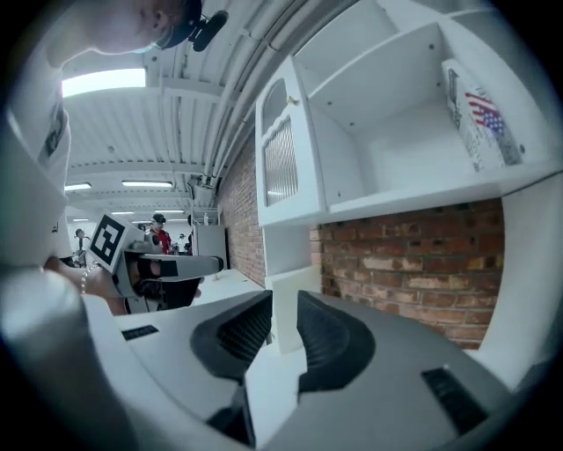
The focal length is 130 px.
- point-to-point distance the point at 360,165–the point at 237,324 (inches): 20.4
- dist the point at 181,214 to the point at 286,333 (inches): 214.2
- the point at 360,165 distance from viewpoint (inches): 15.8
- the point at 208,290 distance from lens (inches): 44.2
